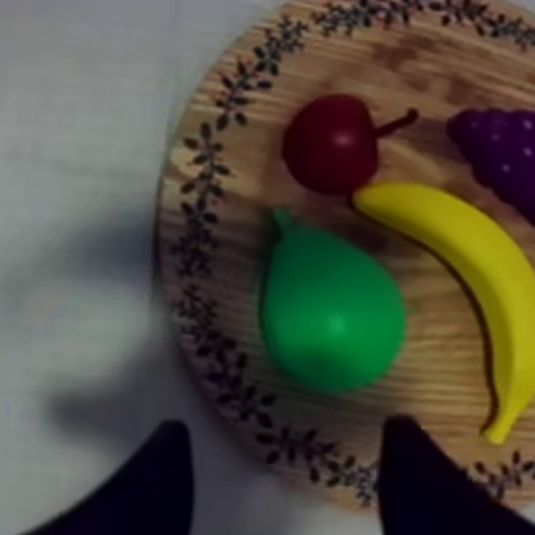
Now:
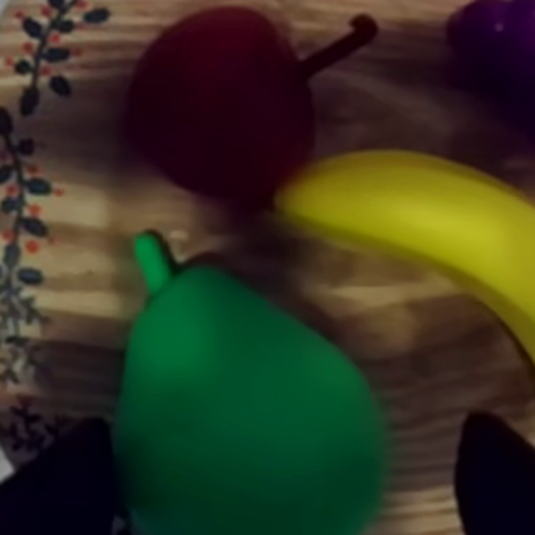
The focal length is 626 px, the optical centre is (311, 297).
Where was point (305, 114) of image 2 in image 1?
[377, 154]
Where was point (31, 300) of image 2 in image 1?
[208, 231]
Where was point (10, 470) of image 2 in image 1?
[163, 336]
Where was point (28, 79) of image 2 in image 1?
[222, 110]
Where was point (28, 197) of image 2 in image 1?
[215, 174]
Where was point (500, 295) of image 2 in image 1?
[465, 258]
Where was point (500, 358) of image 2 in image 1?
[462, 310]
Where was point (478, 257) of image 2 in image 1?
[455, 235]
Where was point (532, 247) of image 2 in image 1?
[483, 234]
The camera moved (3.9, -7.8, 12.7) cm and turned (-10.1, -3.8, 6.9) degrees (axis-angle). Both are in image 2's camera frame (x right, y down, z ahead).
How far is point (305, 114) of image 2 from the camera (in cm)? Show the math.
In image 1: (377, 154)
Lens distortion: too large to triangulate
Estimated depth ≈ 13.9 cm
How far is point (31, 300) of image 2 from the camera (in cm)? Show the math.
In image 1: (208, 231)
Lens distortion: too large to triangulate
Estimated depth ≈ 15.6 cm
